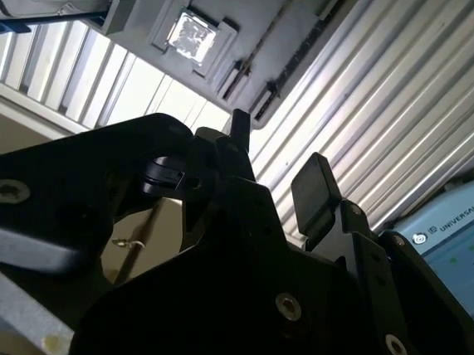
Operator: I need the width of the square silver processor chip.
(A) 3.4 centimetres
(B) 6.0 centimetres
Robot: (A) 3.4 centimetres
